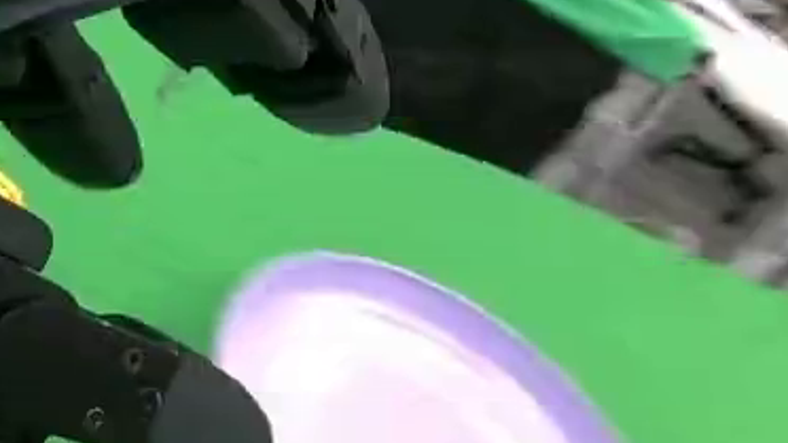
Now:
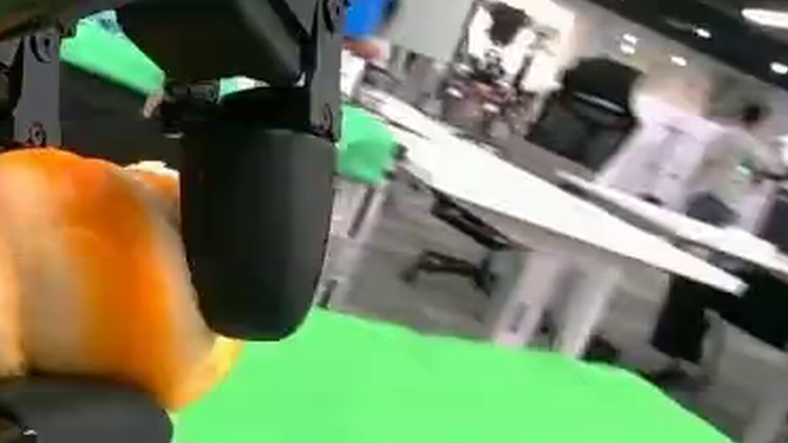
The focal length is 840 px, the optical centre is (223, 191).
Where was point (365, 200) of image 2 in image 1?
[652, 98]
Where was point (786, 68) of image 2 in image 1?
out of view
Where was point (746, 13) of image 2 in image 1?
out of view
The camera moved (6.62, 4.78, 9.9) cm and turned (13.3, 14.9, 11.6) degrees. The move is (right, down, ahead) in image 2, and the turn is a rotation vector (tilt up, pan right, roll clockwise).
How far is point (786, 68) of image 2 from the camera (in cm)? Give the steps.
Match in image 1: out of view, so can't triangulate
Depth ≈ 540.7 cm
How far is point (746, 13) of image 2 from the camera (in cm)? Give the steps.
Match in image 1: out of view, so can't triangulate
Depth ≈ 538.7 cm
